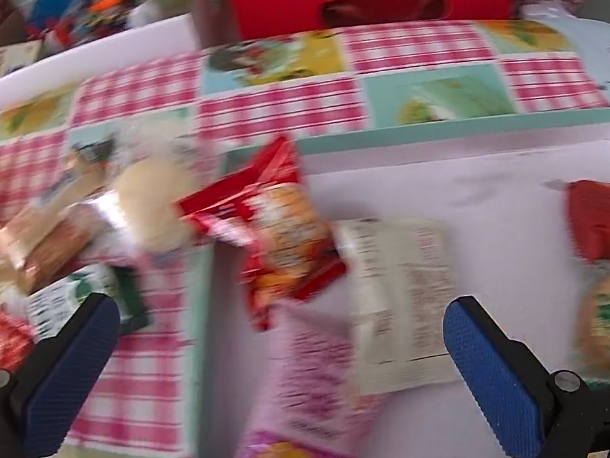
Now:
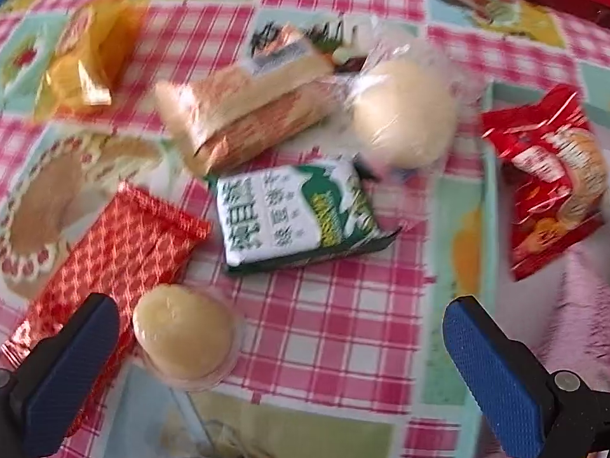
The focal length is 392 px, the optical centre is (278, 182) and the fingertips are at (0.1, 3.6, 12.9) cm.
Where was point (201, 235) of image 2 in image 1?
[31, 335]
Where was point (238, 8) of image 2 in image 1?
[55, 134]
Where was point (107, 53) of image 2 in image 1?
out of view
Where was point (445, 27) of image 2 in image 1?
[215, 98]
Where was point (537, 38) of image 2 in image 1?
[313, 72]
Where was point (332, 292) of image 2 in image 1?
[118, 362]
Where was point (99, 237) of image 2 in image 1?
out of view
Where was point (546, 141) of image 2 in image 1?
[246, 206]
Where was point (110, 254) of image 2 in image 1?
out of view
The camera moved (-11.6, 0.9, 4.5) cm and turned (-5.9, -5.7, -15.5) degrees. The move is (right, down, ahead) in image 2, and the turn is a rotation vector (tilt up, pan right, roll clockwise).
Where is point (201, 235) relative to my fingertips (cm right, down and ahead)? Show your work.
Same point in image 1: (31, 335)
Lens distortion: too large to triangulate
Depth by eye ≈ 17.2 cm
Right of the camera = (x - centre x) × depth / focal length = (201 - 278) × 17.2 / 392 = -3.4 cm
Down from the camera = (y - centre y) × depth / focal length = (235 - 182) × 17.2 / 392 = 2.3 cm
Offset = (right, down, depth) - fingertips = (-3.4, 2.3, 17.2) - (0.1, 3.6, 12.9) = (-3.5, -1.3, 4.3) cm
Is that point where the fingertips would close? no
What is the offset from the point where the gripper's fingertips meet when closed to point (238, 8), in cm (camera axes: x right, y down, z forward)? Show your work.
Same point in image 1: (55, 134)
Lens distortion: too large to triangulate
Depth by eye ≈ 27.3 cm
Right of the camera ≈ -3.0 cm
Down from the camera ≈ -13.0 cm
Offset = (right, down, depth) - fingertips = (-3.0, -13.0, 27.3) - (0.1, 3.6, 12.9) = (-3.1, -16.6, 14.4) cm
Is that point where the fingertips would close? no
